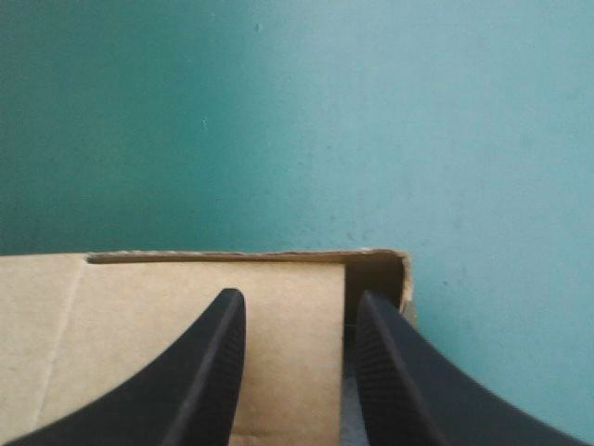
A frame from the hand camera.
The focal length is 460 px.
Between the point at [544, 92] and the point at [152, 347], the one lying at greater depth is the point at [544, 92].
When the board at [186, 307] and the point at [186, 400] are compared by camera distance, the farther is the board at [186, 307].
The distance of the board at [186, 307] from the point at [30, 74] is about 39 cm.
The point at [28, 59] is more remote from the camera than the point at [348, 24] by 8 cm.
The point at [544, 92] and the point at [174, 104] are 28 cm apart.
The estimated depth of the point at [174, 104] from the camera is 39 cm.
